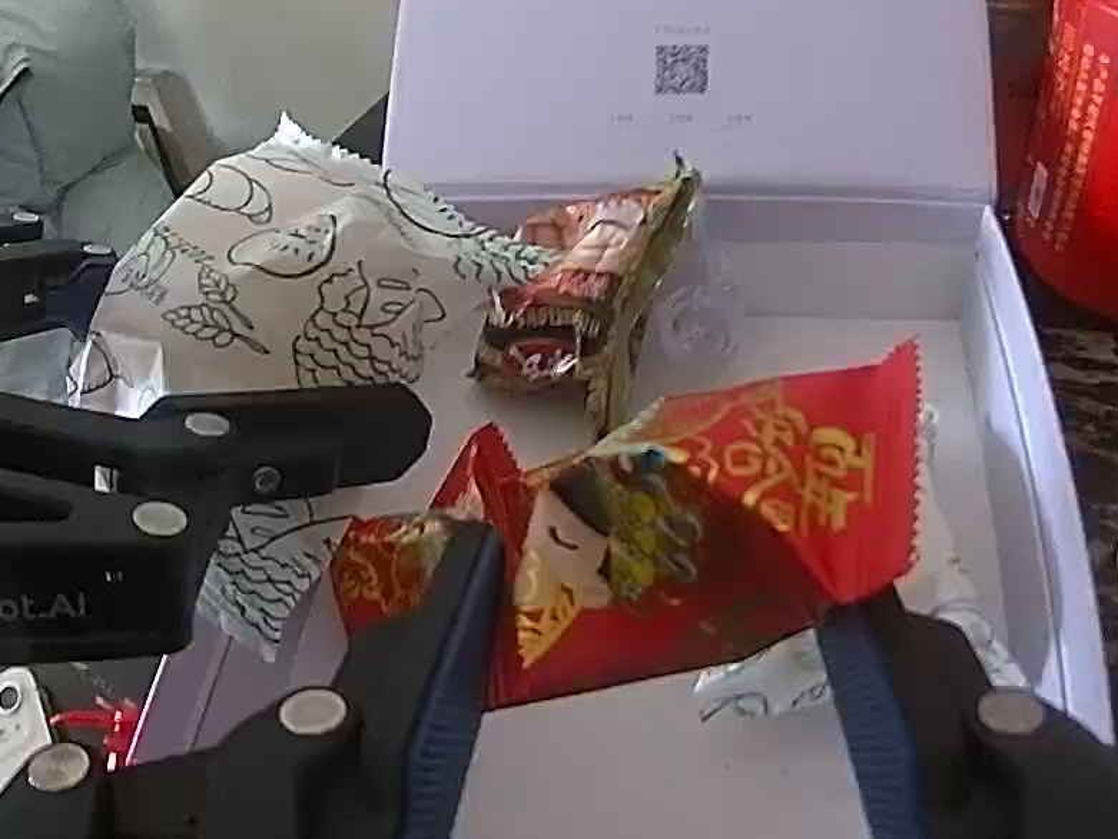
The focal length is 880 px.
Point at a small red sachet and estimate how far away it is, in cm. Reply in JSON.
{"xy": [692, 540], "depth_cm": 10.7}
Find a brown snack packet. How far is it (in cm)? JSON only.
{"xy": [564, 327], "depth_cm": 27.2}
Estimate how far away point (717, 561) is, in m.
0.11
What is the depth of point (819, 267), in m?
0.32
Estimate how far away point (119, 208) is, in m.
0.77
